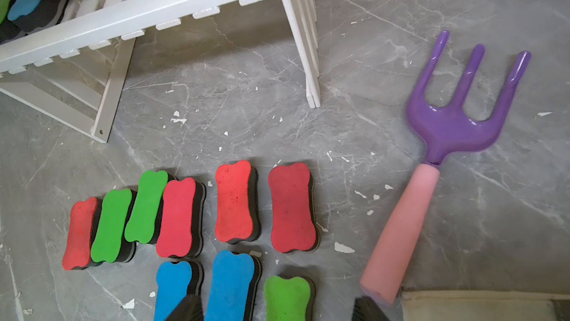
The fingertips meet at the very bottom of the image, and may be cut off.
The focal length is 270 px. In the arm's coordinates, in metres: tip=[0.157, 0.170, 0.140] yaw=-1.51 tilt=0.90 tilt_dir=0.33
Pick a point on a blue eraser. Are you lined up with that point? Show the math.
Blue eraser: pixel (235, 267)
Spot straight below the gripper: (328, 293)
Offset right in the picture ≈ -0.073 m
Offset up in the picture ≈ 0.017 m
Picture right, in the arm's axes = (cos(yaw), sin(yaw)) = (cos(-1.51), sin(-1.51)) = (0.061, -0.998)
Picture up, in the arm's axes = (-sin(yaw), cos(yaw)) = (0.998, 0.061)
Move = offset right * picture right + offset up * picture up = -0.073 * (0.061, -0.998) + 0.017 * (0.998, 0.061) = (0.013, 0.074) m
Target = tip + move = (0.157, 0.170) + (0.013, 0.074) = (0.170, 0.244) m
Length of the move = sqrt(0.013^2 + 0.074^2) = 0.075 m
Lined up (within 0.02 m)? 0.075 >= 0.02, so no
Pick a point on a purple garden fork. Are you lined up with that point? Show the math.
Purple garden fork: pixel (449, 132)
Spot straight below the gripper: (328, 293)
Offset right in the picture ≈ 0.108 m
Offset up in the picture ≈ 0.115 m
Picture right, in the arm's axes = (cos(yaw), sin(yaw)) = (cos(-1.51), sin(-1.51)) = (0.061, -0.998)
Picture up, in the arm's axes = (-sin(yaw), cos(yaw)) = (0.998, 0.061)
Move = offset right * picture right + offset up * picture up = 0.108 * (0.061, -0.998) + 0.115 * (0.998, 0.061) = (0.121, -0.101) m
Target = tip + move = (0.157, 0.170) + (0.121, -0.101) = (0.278, 0.069) m
Length of the move = sqrt(0.121^2 + (-0.101)^2) = 0.158 m
Lined up (within 0.02 m)? 0.158 >= 0.02, so no
